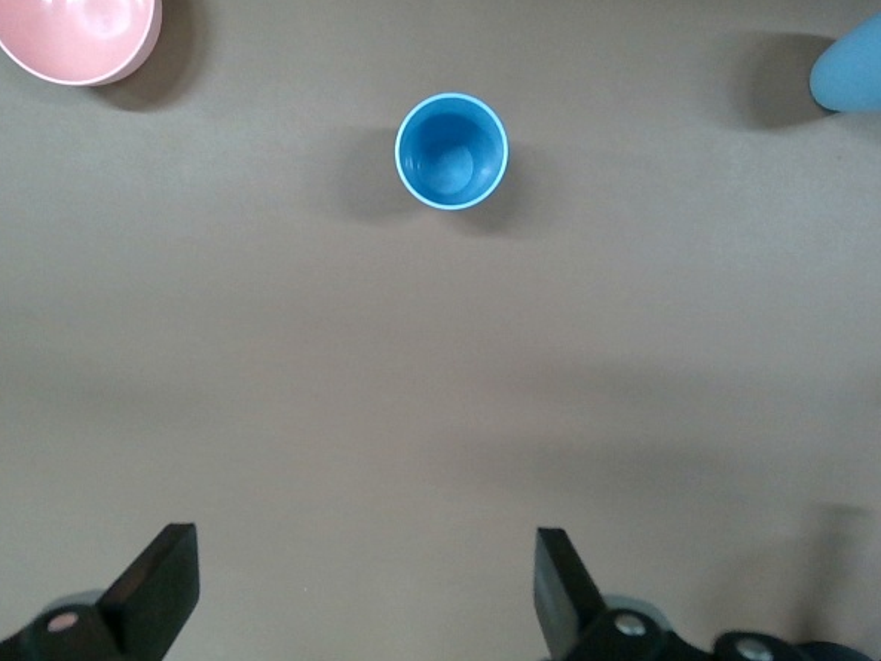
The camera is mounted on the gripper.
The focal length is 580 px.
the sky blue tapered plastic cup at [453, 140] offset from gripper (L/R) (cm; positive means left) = -5
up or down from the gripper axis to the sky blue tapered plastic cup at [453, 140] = up
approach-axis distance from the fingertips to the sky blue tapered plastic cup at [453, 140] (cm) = 34
